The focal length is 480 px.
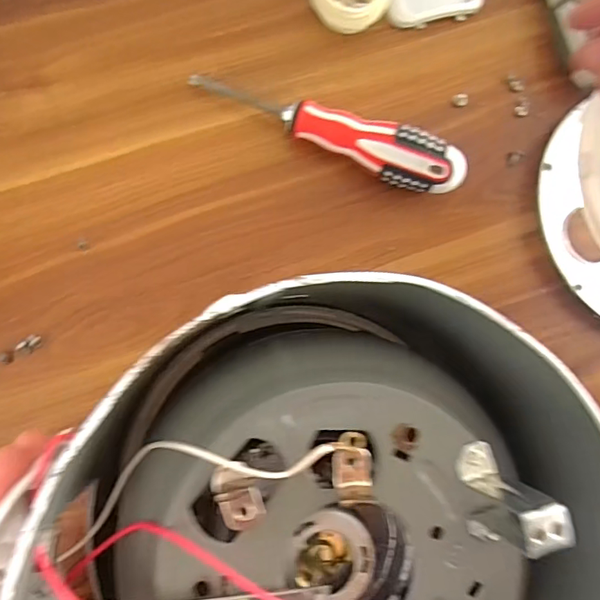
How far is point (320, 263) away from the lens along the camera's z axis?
0.323 m

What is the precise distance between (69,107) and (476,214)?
28.6 centimetres

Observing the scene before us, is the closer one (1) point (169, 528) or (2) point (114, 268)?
(1) point (169, 528)

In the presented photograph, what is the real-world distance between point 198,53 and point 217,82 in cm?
3.3

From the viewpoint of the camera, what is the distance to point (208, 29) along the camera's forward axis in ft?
1.110

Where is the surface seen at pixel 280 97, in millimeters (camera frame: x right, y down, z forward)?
(-14, -140, 334)

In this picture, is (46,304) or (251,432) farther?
(46,304)

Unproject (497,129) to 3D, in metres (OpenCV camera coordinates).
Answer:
(0.144, -0.124, 0.351)

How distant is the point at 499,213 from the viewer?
340 mm

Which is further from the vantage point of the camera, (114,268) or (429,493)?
(114,268)

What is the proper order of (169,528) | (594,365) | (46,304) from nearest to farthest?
1. (169,528)
2. (46,304)
3. (594,365)

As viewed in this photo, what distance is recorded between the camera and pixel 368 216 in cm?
33.1

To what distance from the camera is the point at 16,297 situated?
299mm

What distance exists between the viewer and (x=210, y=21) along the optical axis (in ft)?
1.110

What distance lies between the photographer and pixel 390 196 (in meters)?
0.334

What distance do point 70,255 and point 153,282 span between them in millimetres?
54

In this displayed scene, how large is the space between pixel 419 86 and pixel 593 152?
0.128 m

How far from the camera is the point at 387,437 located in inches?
7.15

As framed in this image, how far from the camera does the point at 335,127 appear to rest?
1.013ft

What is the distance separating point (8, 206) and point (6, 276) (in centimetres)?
4.4

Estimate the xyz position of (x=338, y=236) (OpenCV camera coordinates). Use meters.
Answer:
(0.026, -0.043, 0.327)

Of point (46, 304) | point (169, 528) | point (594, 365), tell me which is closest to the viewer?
point (169, 528)

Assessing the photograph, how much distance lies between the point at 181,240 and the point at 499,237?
0.715ft
